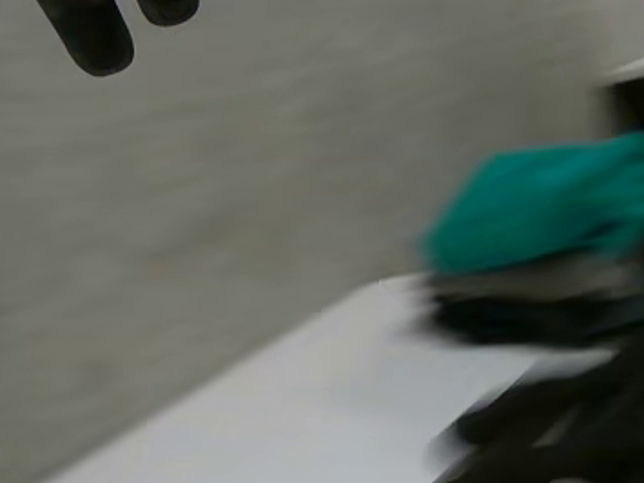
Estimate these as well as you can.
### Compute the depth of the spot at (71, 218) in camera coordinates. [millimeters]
It's about 724 mm away.

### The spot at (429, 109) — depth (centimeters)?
Estimated at 116.3 cm.

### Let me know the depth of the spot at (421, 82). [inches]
45.5 in, roughly.

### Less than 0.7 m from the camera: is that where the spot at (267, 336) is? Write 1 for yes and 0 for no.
0

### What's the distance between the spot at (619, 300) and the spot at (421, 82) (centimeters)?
The distance is about 65.2 cm.

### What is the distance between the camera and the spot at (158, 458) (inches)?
Its depth is about 26.1 in.

